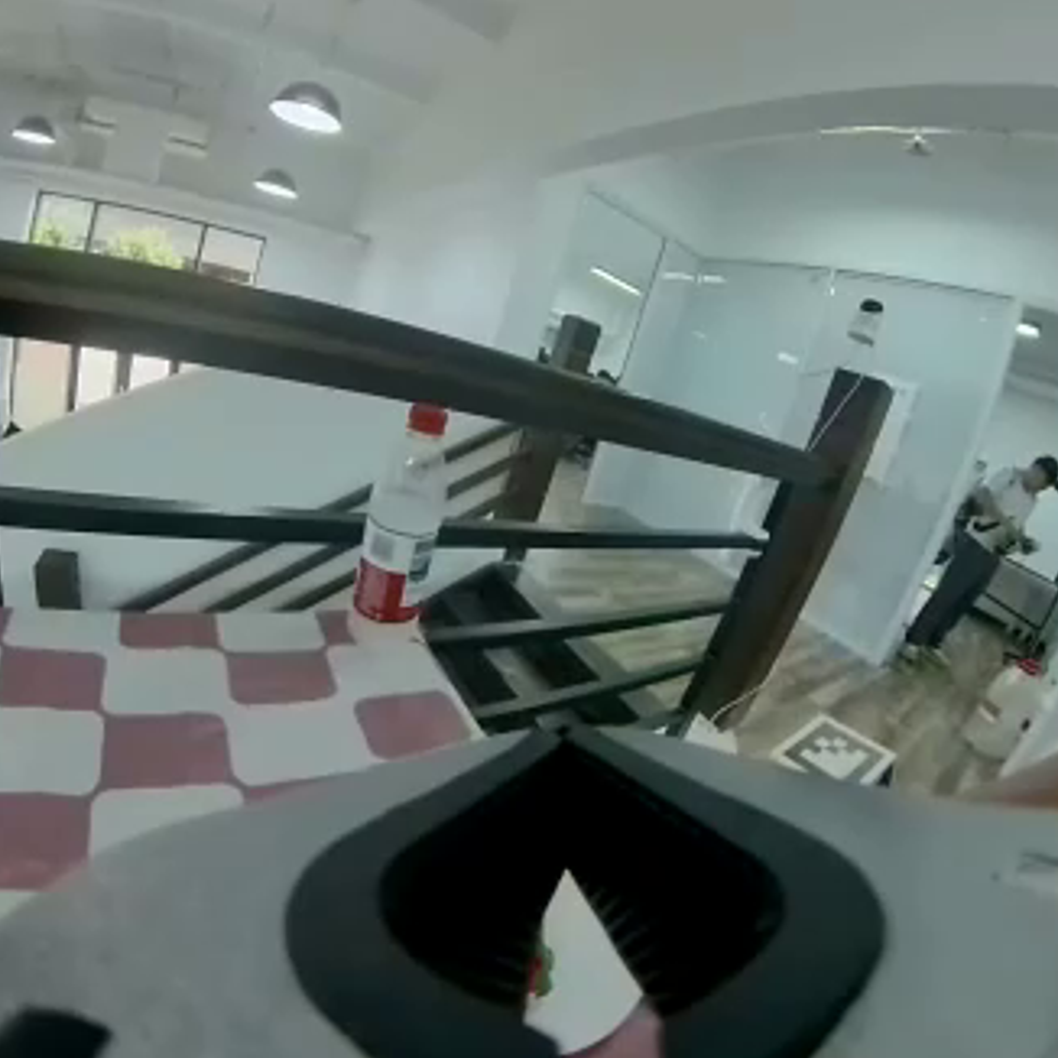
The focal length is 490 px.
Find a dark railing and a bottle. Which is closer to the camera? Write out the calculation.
Dark railing: at (553, 400), depth: about 62.9 cm
Bottle: at (410, 501), depth: about 41.6 cm
Comparison: 41.6 < 62.9
Closer: bottle
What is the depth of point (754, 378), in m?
3.73
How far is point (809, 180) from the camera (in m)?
3.28
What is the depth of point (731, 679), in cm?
150.8
